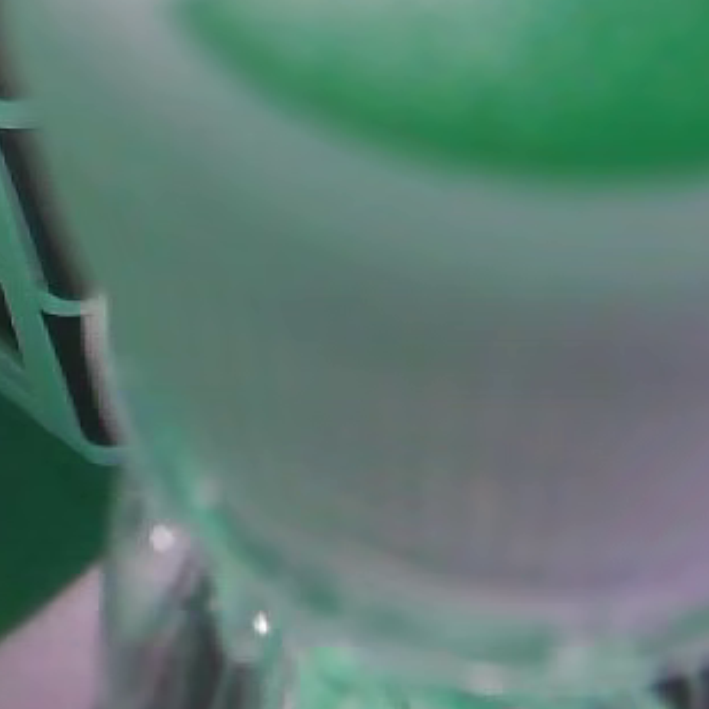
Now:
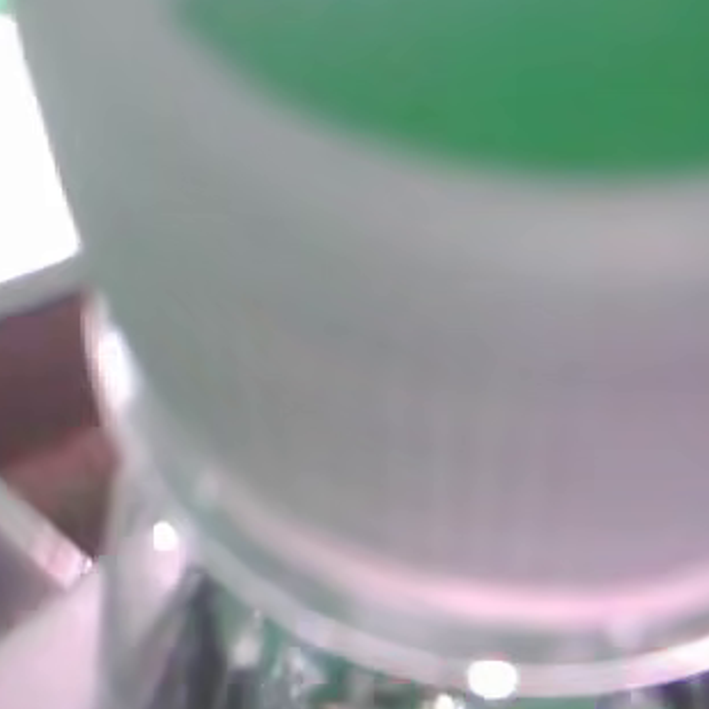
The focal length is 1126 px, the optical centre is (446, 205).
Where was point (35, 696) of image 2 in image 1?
on the gripper
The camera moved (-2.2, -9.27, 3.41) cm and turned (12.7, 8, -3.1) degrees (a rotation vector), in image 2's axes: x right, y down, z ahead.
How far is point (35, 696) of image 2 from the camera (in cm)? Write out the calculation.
In image 1: it moves with the camera, so can't triangulate
Depth by eye ≈ 7.7 cm
